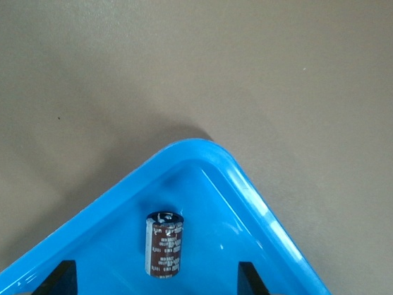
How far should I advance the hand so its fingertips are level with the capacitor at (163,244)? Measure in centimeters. about 4.4 cm
